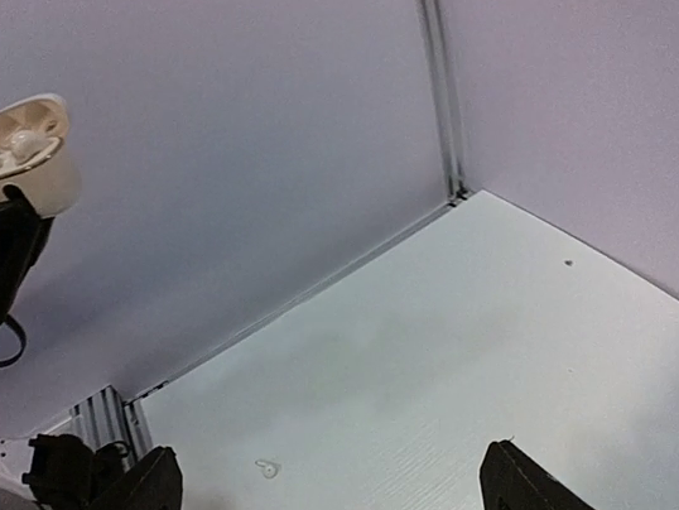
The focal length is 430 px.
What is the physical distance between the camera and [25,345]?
507mm

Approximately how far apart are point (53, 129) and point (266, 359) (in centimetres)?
50.0

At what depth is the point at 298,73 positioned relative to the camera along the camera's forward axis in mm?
556

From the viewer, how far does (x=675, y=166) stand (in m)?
0.404

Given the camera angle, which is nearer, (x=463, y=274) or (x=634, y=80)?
(x=634, y=80)

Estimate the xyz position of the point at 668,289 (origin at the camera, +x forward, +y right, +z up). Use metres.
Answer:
(0.492, 0.471, -0.051)

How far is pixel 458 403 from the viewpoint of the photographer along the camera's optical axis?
0.478 metres

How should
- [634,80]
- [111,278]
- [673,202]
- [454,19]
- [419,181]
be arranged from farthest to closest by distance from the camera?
[419,181] > [454,19] > [111,278] > [673,202] > [634,80]

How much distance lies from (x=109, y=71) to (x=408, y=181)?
52.5cm

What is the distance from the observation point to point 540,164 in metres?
0.612

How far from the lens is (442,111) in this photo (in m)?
0.719

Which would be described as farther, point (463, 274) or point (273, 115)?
point (463, 274)

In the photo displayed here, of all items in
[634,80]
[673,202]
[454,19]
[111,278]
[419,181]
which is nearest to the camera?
[634,80]

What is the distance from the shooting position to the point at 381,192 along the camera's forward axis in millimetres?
741

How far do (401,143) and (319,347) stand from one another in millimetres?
367

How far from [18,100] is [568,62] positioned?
0.676m

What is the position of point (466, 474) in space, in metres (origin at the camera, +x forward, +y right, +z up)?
(0.411, 0.138, -0.236)

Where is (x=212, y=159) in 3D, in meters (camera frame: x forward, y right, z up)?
(0.550, -0.169, 0.127)

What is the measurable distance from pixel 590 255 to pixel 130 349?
2.387 ft

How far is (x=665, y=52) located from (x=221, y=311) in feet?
2.342

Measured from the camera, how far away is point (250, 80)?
525mm

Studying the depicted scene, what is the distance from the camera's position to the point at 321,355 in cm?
58.3

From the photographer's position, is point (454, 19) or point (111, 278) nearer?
point (111, 278)
